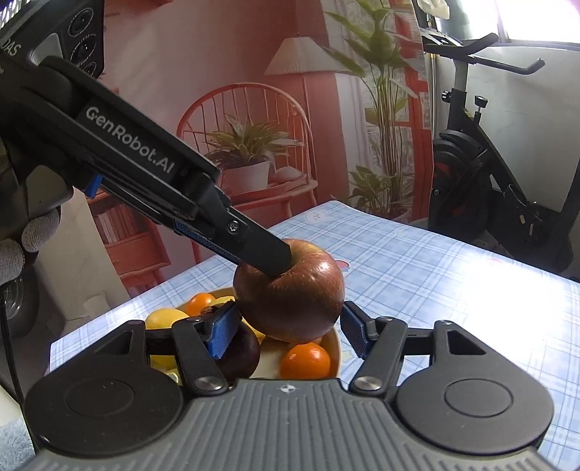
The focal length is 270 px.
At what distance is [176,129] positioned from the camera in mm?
691

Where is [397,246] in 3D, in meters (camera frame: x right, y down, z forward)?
(0.165, 0.014, 0.376)

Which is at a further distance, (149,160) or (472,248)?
(472,248)

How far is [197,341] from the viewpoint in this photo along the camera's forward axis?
78 mm

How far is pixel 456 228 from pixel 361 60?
782 mm

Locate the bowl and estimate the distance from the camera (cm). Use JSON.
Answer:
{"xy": [336, 348], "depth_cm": 20.5}

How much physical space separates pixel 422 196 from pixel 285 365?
101.9cm

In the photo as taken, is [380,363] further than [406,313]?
No

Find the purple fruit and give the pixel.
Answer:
(238, 353)

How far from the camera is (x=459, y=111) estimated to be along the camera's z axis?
812 millimetres

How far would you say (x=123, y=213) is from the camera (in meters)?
0.729

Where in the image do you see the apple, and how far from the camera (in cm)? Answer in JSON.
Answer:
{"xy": [290, 293], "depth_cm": 12.2}

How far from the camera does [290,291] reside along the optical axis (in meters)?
0.122

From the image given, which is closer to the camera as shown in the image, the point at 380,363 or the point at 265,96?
the point at 380,363

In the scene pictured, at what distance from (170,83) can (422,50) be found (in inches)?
35.06

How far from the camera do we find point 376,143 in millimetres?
869

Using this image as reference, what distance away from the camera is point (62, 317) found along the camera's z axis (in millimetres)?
1076

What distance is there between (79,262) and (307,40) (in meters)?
1.358

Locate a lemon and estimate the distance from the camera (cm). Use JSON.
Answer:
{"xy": [162, 318], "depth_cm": 22.5}

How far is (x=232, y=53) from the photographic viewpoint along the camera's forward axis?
64.1 cm

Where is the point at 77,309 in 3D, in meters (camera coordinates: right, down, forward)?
(-1.125, 0.386, 1.098)
